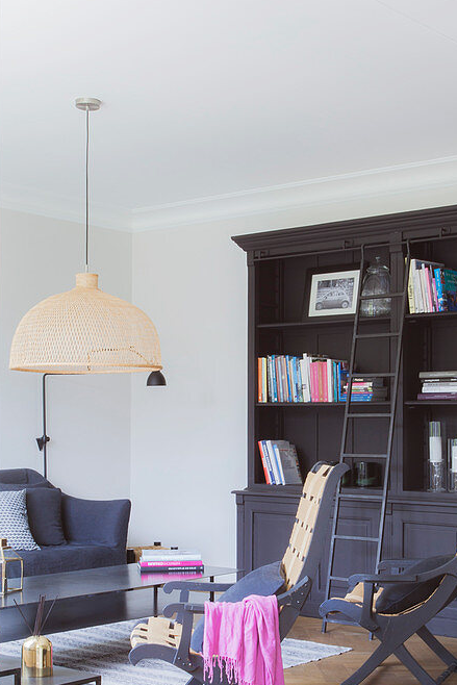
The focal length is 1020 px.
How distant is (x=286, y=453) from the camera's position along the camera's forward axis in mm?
6878

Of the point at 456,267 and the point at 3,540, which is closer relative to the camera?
the point at 3,540

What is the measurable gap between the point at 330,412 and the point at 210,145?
6.56 ft

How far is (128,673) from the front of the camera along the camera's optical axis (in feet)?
16.5

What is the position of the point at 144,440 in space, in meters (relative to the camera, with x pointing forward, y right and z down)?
(8.06, -0.66, 0.78)

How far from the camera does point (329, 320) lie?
6754mm

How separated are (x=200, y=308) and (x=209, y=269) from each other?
30 cm

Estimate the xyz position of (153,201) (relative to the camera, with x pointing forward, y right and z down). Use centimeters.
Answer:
(779, -56, -105)

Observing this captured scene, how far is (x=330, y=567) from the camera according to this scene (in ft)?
20.7

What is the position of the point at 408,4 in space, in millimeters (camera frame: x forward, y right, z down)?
(3543, 611, -1138)

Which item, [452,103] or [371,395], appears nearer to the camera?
[452,103]

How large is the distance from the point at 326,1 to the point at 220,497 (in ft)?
14.0

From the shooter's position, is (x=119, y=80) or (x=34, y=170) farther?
(x=34, y=170)

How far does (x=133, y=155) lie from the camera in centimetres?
655

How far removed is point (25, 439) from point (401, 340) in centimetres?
283

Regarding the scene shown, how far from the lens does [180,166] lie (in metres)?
6.77

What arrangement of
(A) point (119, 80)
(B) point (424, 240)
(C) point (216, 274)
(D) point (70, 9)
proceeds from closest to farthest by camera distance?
(D) point (70, 9) → (A) point (119, 80) → (B) point (424, 240) → (C) point (216, 274)

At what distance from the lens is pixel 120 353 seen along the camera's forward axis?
4.97 meters

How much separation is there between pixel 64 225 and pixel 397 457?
3.12 meters

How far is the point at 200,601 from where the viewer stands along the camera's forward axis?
6033mm

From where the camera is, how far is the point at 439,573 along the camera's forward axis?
454 centimetres

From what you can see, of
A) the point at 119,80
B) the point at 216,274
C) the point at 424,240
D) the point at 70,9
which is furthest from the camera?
the point at 216,274

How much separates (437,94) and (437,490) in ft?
7.72
